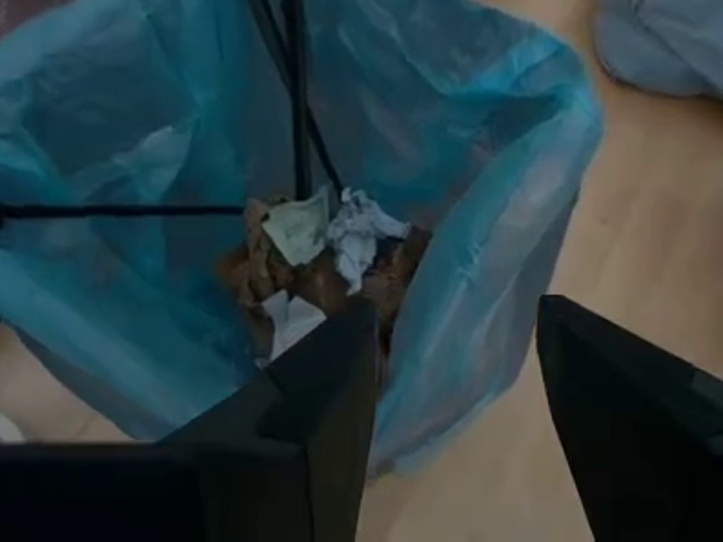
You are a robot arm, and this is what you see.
alignment move for the pale blue bag at 121,106?
A) right: 5.3 inches, up: 0.6 inches
B) left: 5.3 inches, up: 0.6 inches
B) left: 5.3 inches, up: 0.6 inches

